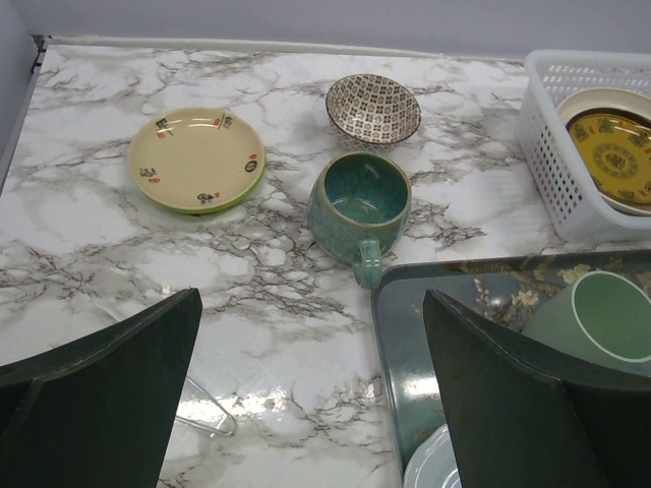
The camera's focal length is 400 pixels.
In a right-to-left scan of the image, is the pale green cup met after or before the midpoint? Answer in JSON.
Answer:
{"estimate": "before"}
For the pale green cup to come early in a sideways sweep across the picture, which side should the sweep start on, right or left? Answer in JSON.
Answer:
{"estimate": "right"}
